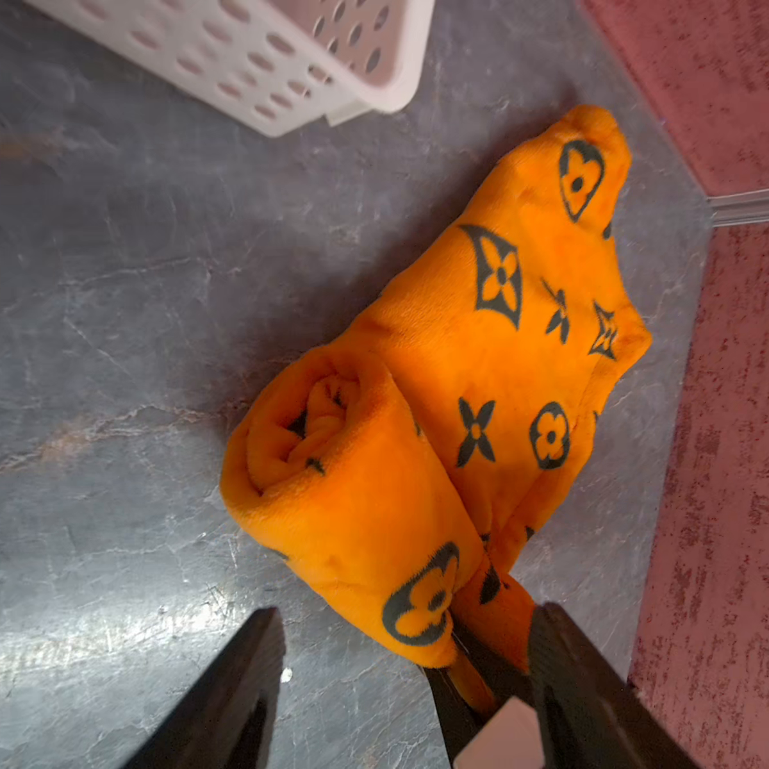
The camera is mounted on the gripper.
- up or down, end-effector frame, gripper line to the basket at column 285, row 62, how far
[m] Tell me briefly.
- Just 0.112 meters up.
- From the jaws, how far left or right is the basket (m)? Tell me briefly.
- 0.040 meters left, more or less.
- How far ahead of your fingertips is the basket, counting only the way the gripper faces (m)? Tell me briefly.
- The basket: 0.110 meters.
